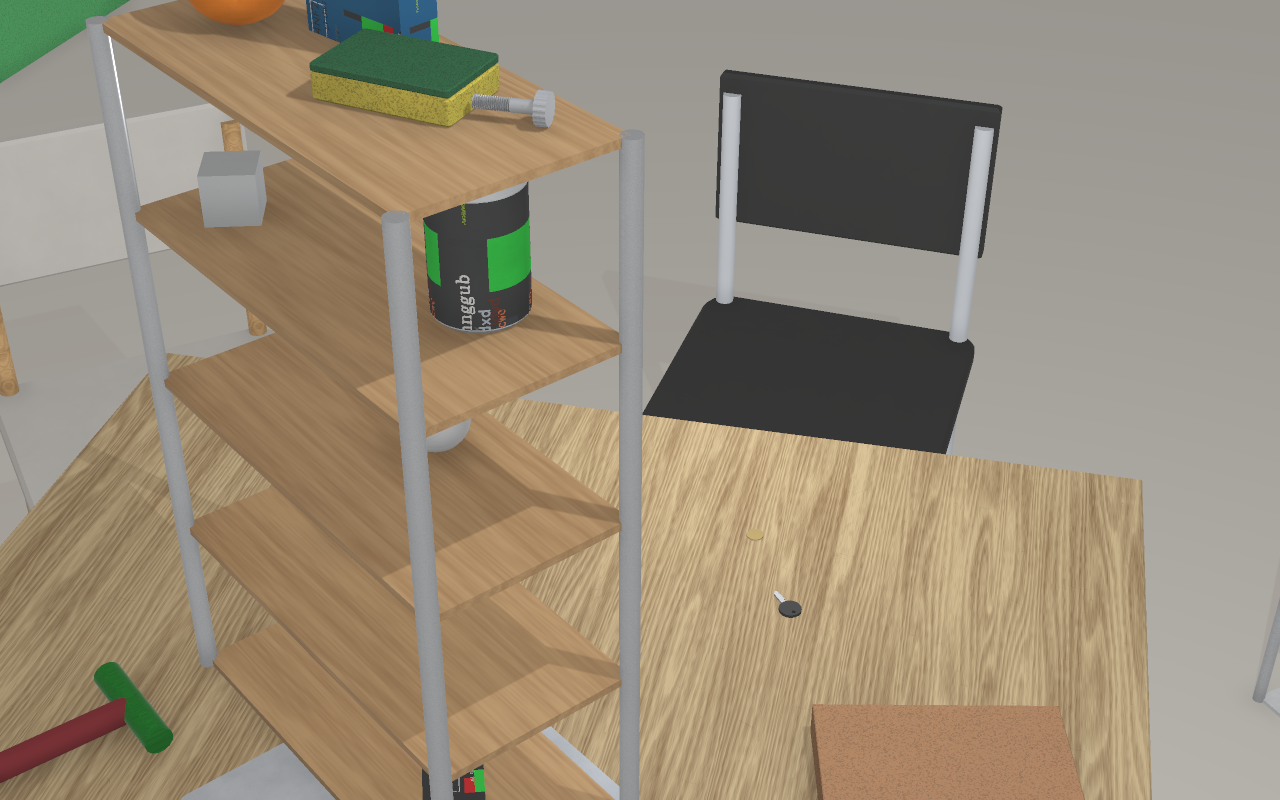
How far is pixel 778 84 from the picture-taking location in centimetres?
258.8

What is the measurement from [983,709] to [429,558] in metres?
0.614

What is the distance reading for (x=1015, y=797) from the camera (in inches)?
57.73

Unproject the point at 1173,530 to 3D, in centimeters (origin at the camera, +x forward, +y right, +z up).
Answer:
(306.6, 94.3, -23.1)

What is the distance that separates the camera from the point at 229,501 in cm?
186.1

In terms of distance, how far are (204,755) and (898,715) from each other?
62.0cm

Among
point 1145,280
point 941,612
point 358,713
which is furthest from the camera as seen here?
point 1145,280

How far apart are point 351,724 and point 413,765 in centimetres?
8.0

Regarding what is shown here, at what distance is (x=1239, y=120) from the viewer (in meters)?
4.515

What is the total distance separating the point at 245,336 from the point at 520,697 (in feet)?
4.843

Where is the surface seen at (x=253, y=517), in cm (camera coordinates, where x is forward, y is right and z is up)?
(156.7, -34.9, -10.6)

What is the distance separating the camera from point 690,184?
418.7 centimetres

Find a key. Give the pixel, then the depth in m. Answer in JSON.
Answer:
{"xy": [788, 607], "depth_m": 1.716}

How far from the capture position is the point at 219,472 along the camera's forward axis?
1904 mm

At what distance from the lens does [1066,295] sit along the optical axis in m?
3.753

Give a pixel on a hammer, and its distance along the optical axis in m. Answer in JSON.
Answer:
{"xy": [93, 725], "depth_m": 1.548}

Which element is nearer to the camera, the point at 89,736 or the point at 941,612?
the point at 89,736

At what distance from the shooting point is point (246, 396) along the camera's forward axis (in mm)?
1446

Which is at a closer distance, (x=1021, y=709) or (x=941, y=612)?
(x=1021, y=709)
